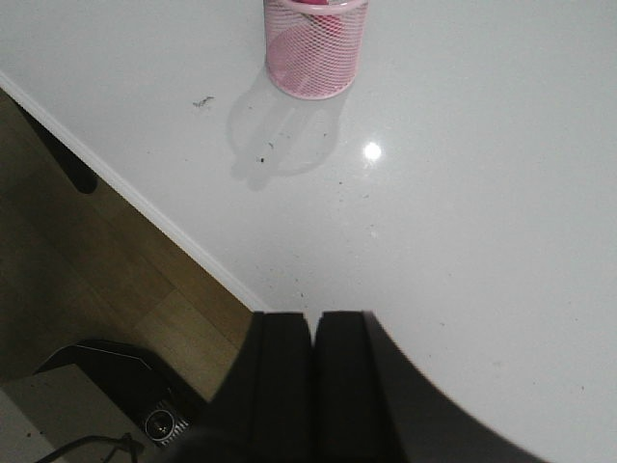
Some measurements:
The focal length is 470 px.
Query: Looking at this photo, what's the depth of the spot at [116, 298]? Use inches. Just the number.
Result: 45
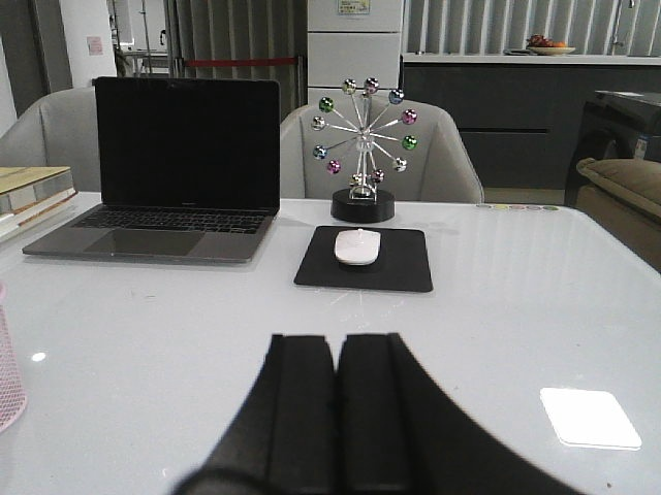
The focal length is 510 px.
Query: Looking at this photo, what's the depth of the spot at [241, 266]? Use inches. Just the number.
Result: 25
